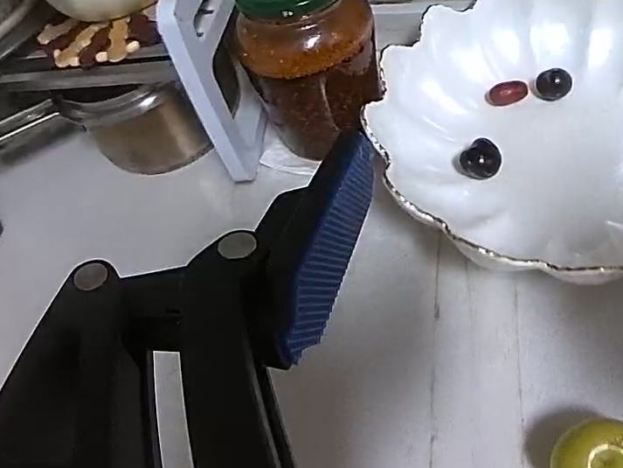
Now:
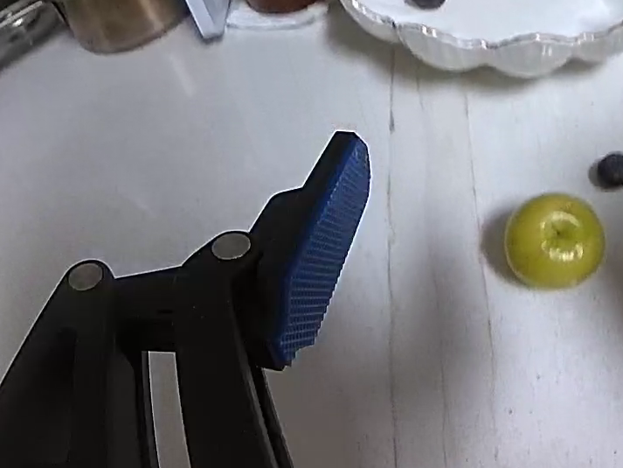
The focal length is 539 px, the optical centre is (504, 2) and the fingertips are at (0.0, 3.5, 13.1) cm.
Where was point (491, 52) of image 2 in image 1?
[546, 266]
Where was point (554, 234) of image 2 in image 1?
[601, 464]
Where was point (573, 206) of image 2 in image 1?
out of view
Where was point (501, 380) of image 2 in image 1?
out of view
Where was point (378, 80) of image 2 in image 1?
[423, 257]
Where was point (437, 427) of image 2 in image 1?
out of view
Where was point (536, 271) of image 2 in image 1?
out of view
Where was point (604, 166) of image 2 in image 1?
out of view
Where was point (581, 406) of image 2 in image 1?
out of view
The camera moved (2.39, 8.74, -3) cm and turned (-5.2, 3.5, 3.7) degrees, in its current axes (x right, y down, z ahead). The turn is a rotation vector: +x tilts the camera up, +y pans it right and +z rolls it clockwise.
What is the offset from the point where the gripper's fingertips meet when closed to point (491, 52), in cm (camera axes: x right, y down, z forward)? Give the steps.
In image 1: (546, 266)
Lens distortion: too large to triangulate
Depth: about 30.0 cm
Right of the camera = (x - centre x) * depth / focal length = (491 - 504) * 30.0 / 539 = -0.7 cm
Down from the camera = (y - centre y) * depth / focal length = (52 - 2) * 30.0 / 539 = 2.8 cm
Offset = (right, down, depth) - fingertips = (-0.7, 2.8, 30.0) - (0.0, 3.5, 13.1) = (-0.7, -0.7, 16.9) cm
Between the fingers? no
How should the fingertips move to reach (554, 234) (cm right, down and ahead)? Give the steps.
In image 1: (601, 464)
Lens distortion: too large to triangulate
Depth: about 22.6 cm
Right of the camera: about 2.3 cm
Down from the camera: about 10.4 cm
Offset = (right, down, depth) - fingertips = (2.3, 10.4, 22.6) - (0.0, 3.5, 13.1) = (2.3, 6.9, 9.5) cm
Between the fingers? no
